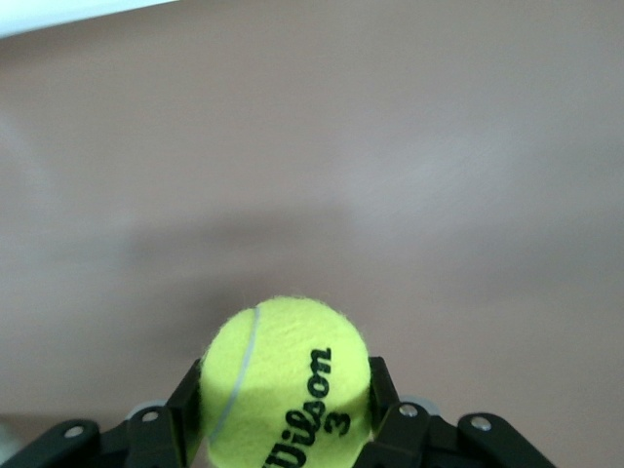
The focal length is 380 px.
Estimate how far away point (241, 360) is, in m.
0.123
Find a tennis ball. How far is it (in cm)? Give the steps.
Location: (285, 380)
Endpoints: (200, 382), (369, 382)
Apparent span = 369 - 200 = 169 px
True span ≈ 5.8 cm
Depth = focal length × true span / apparent span = 380 × 5.8 / 169 = 13.0 cm
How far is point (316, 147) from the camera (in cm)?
33.8
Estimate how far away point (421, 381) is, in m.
0.352
